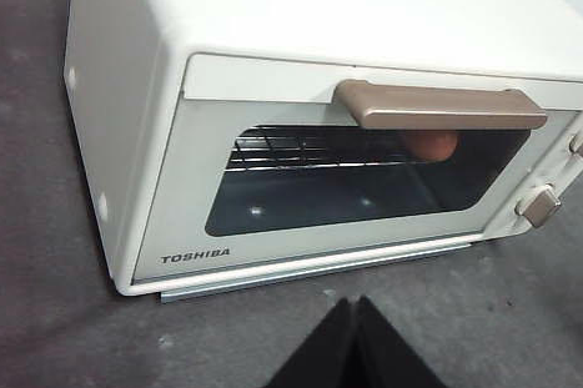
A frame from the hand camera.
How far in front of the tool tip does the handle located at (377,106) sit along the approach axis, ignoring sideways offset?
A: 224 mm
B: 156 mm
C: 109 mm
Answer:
B
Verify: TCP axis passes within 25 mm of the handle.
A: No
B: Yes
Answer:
B
